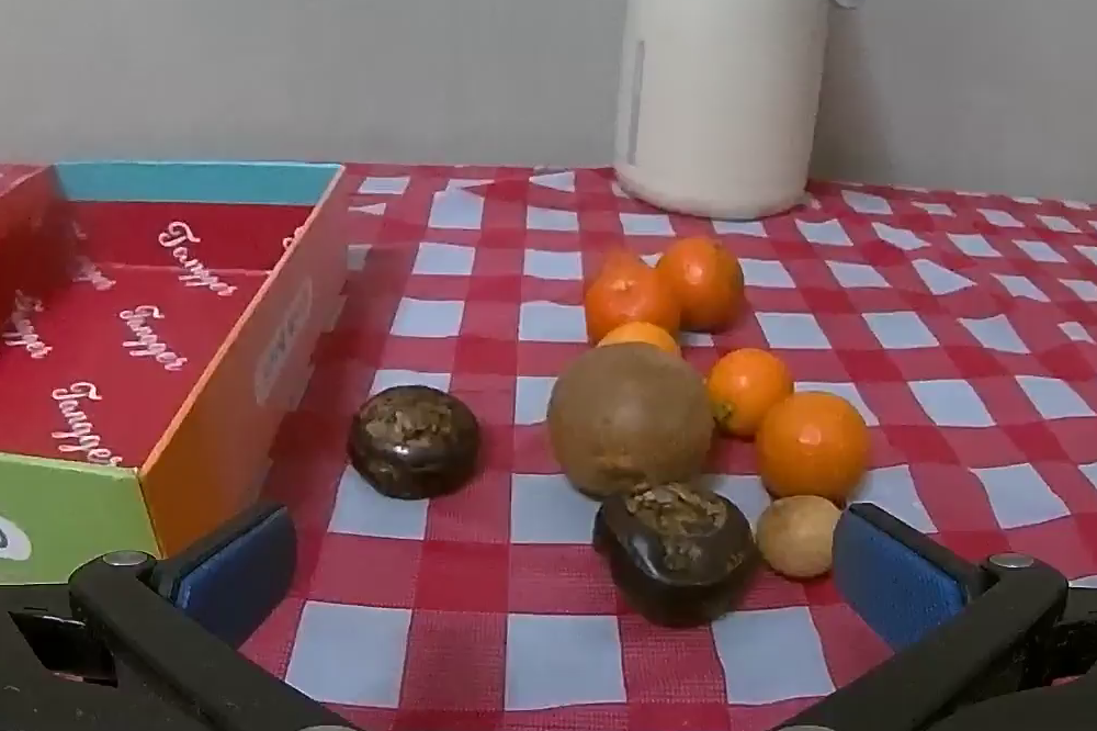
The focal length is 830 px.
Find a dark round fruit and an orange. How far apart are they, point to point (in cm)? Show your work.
Dark round fruit: at (413, 437), depth ≈ 24.8 cm
Orange: at (809, 437), depth ≈ 24.5 cm
Offset in the image plane ≈ 12.2 cm
Depth offset = 24.8 − 24.5 = 0.3 cm
Distance = √(offset in the image plane² + depth offset²) = √(12.2² + 0.3²) = 12.2 cm
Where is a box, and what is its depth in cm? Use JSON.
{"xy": [77, 373], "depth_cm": 29.1}
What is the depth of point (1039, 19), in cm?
56.5
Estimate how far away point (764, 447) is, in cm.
25.4
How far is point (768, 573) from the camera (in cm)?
22.5
